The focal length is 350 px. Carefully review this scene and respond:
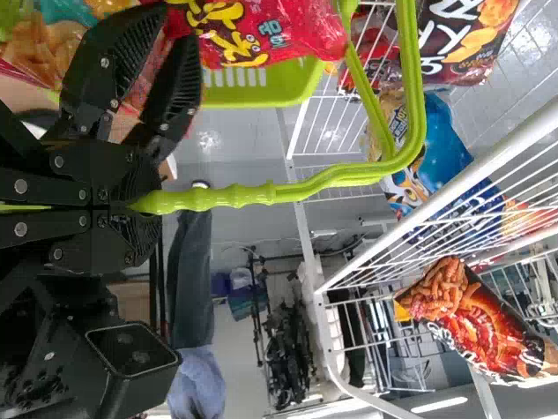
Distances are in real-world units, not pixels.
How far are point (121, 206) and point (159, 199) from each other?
0.020 metres

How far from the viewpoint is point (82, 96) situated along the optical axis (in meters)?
0.165

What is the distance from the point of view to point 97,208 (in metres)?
0.146

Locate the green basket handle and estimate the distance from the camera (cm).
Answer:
(236,198), 18.4 cm

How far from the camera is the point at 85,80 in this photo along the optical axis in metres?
0.164

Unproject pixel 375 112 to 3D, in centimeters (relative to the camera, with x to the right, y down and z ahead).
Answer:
(6.6, -6.7, 23.7)

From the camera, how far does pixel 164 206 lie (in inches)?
6.99

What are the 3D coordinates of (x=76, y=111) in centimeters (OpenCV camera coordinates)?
(-9.8, -4.8, 16.7)

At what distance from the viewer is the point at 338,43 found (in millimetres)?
242

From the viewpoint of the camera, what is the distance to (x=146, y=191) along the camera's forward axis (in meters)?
0.179

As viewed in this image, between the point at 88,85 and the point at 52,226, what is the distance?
3.11 inches

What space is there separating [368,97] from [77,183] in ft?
0.627

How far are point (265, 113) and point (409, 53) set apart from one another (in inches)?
55.67

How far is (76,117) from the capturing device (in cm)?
16.8

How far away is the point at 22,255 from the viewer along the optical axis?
4.81 inches
